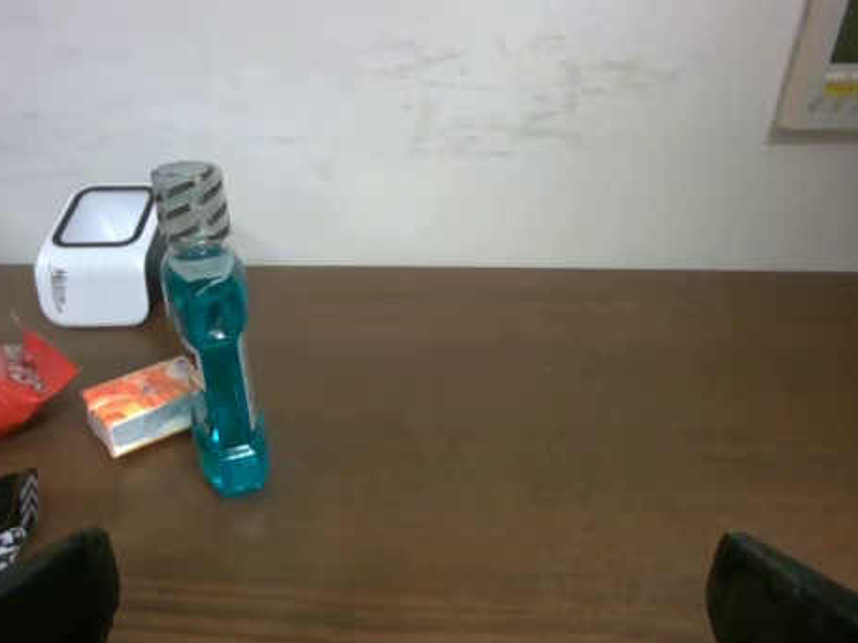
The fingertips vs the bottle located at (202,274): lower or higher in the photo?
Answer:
Lower
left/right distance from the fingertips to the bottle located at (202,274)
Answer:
Left 0.095 m
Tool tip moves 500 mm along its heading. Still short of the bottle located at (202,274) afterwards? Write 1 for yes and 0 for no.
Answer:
0
